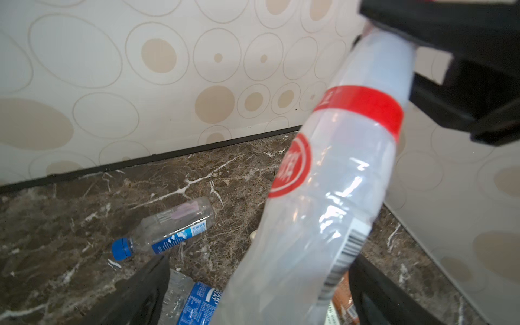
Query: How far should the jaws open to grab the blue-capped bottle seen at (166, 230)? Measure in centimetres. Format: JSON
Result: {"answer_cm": 6.0}
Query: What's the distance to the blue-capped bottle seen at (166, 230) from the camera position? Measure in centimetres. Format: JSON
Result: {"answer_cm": 30.5}
